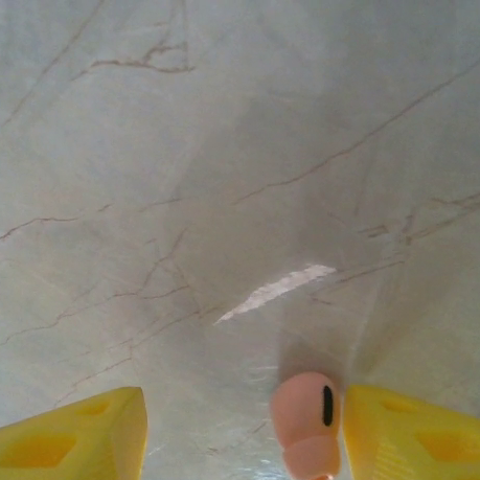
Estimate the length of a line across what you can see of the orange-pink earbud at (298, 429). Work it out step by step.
Actual size ≈ 1.4 cm
Edges: (275, 430), (338, 429)
Size in pixels = √((338 − 275)² + (430 − 429)²) = 63 px
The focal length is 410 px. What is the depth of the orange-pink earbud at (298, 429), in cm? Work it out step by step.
Distance from the camera = focal length × actual size / size in pixels = 410 × 1.4 / 63 = 9.1 cm
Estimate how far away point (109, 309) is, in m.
0.099
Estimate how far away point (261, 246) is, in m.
0.078
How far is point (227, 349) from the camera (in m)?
0.095
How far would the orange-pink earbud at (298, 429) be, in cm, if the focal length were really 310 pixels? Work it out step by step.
Distance from the camera = focal length × actual size / size in pixels = 310 × 1.4 / 63 = 6.9 cm
